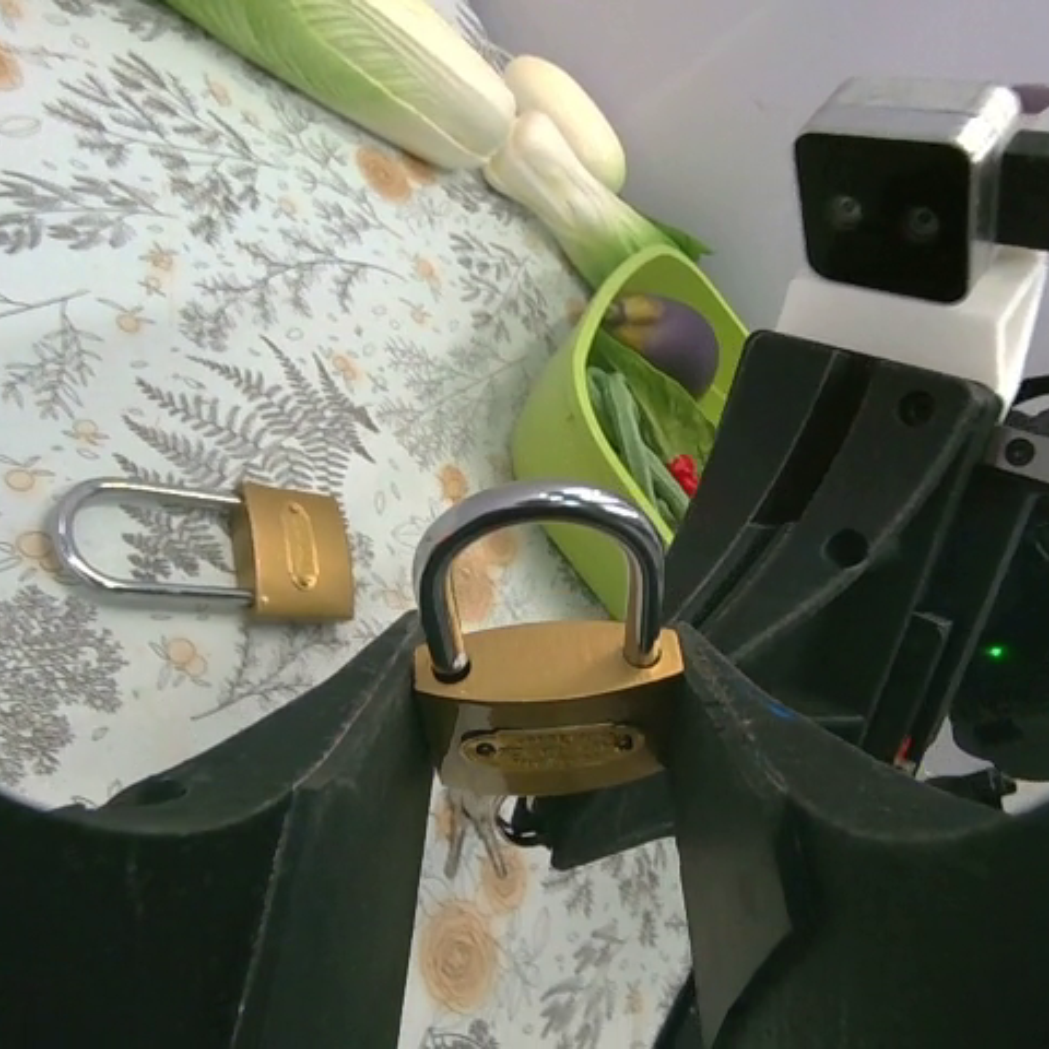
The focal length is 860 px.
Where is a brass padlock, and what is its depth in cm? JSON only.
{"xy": [538, 709], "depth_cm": 11.4}
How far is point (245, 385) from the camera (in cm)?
38.0
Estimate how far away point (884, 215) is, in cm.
18.9
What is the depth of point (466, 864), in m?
0.366
